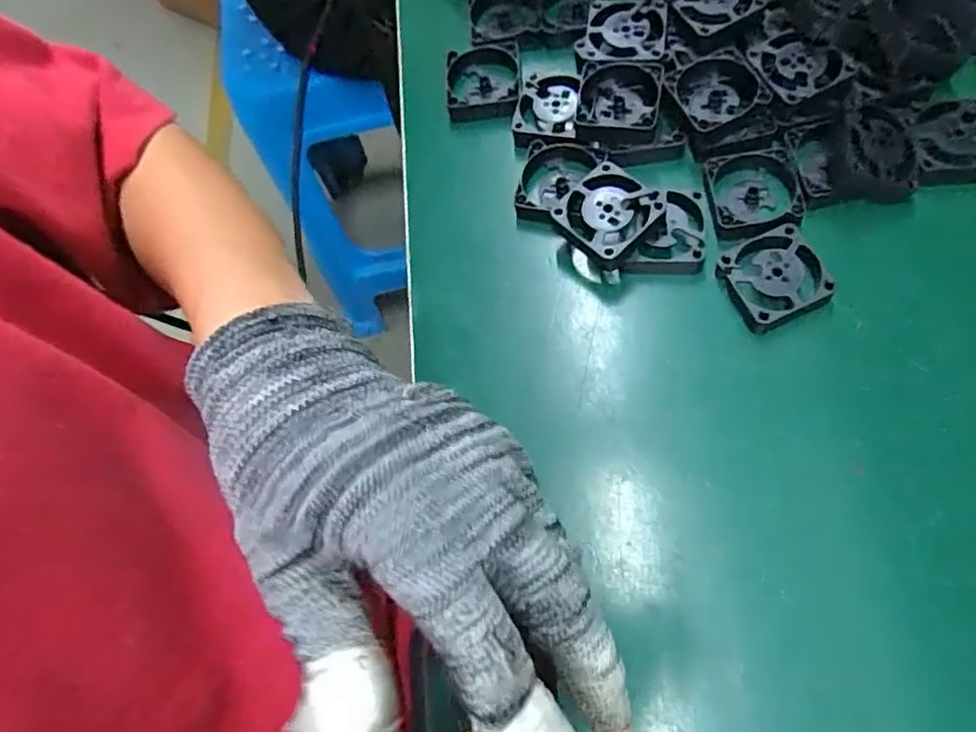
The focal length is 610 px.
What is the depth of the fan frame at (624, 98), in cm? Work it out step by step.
Opposite edges: (578, 102), (661, 102)
Actual size ≈ 4.2 cm
Size in the image = 661 − 578 = 83 px
Depth = focal length × actual size ÷ size in the image = 610 × 4.2 ÷ 83 = 30.9 cm
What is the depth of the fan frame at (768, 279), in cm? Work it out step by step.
Opposite edges: (730, 299), (817, 256)
Actual size ≈ 4.4 cm
Size in the image = √((817 − 730)² + (299 − 256)²) = 97 px
Depth = focal length × actual size ÷ size in the image = 610 × 4.4 ÷ 97 = 27.7 cm
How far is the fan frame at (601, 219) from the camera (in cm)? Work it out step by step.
Opposite edges: (658, 191), (589, 264)
Actual size ≈ 4.6 cm
Size in the image = √((658 − 589)² + (264 − 191)²) = 100 px
Depth = focal length × actual size ÷ size in the image = 610 × 4.6 ÷ 100 = 28.1 cm
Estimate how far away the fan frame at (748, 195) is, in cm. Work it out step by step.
Opposite edges: (707, 203), (798, 181)
Actual size ≈ 4.4 cm
Size in the image = √((798 − 707)² + (203 − 181)²) = 94 px
Depth = focal length × actual size ÷ size in the image = 610 × 4.4 ÷ 94 = 28.6 cm
